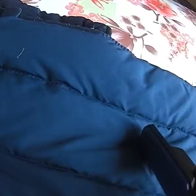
Q1. Hey, which is nearer the camera, the spot at pixel (1, 96) or the spot at pixel (116, 11)?
1. the spot at pixel (116, 11) 2. the spot at pixel (1, 96)
A1. 2

Q2. How far into the scene is the spot at pixel (94, 96), counting from the camera?
1. 23.2cm 2. 3.0cm 3. 5.9cm 4. 11.7cm
A2. 4

Q3. I'd like the distance from the camera to the spot at pixel (117, 116).
1. 25.1cm 2. 11.7cm
A3. 2

Q4. Estimate, in the real 3D scene, the distance from the spot at pixel (3, 186) to the spot at pixel (116, 11).
1. 27.3cm 2. 13.4cm
A4. 1

